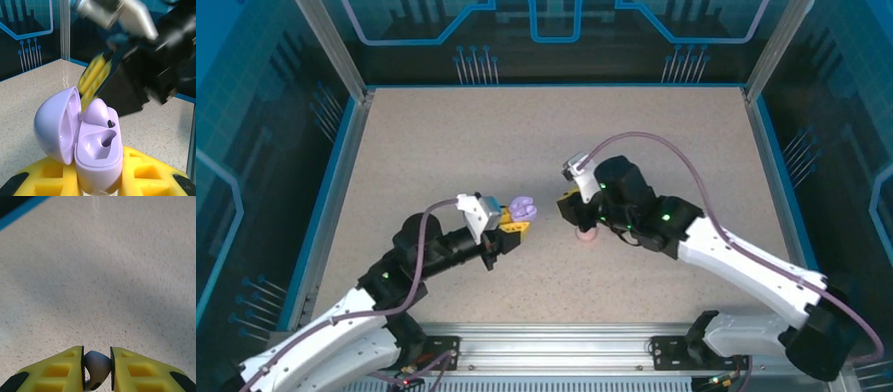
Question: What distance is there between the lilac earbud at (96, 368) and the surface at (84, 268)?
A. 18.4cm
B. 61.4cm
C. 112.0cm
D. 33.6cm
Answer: D

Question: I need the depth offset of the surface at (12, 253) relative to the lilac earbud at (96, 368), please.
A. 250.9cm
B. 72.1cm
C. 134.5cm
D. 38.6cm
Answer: D

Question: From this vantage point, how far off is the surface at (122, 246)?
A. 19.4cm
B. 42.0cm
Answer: B

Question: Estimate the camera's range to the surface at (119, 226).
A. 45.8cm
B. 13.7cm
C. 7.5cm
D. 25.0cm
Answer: A

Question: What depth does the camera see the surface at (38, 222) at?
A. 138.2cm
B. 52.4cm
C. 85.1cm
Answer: B

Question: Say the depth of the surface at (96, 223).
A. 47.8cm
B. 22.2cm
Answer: A

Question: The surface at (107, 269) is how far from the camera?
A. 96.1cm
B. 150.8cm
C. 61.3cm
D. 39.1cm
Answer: D

